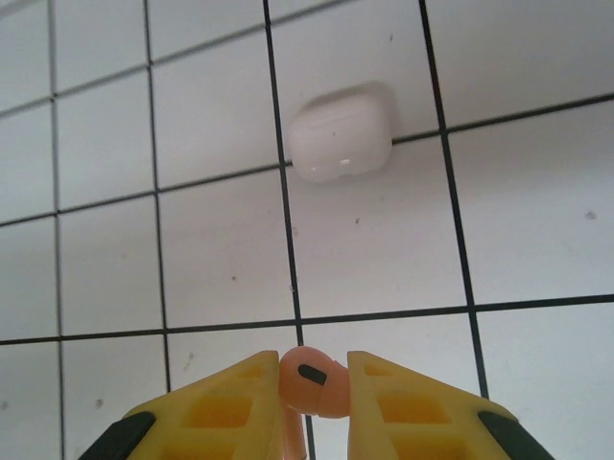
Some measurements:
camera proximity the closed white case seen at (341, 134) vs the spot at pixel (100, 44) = closed white case seen at (341, 134)
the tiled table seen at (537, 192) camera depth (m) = 0.198
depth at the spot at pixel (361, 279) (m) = 0.224
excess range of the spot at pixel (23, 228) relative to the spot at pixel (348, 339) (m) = 0.094
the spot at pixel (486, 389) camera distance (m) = 0.198
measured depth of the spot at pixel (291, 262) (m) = 0.239
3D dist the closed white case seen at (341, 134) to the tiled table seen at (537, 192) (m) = 0.109
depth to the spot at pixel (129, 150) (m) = 0.287
